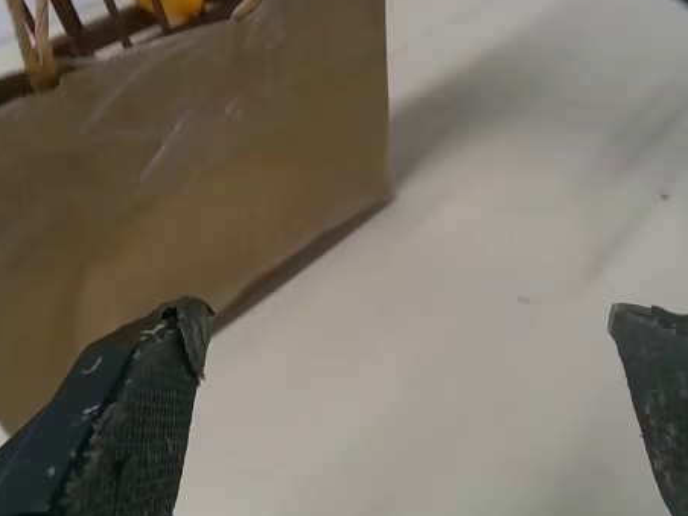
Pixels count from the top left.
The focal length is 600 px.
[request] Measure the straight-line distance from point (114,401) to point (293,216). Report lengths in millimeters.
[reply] 210 mm
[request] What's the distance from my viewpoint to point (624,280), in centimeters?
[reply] 24.7 cm
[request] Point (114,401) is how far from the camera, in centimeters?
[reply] 6.7 cm
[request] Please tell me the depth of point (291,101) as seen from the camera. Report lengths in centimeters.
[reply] 24.5 cm
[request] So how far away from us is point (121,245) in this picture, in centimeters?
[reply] 21.5 cm
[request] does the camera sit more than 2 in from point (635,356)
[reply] yes
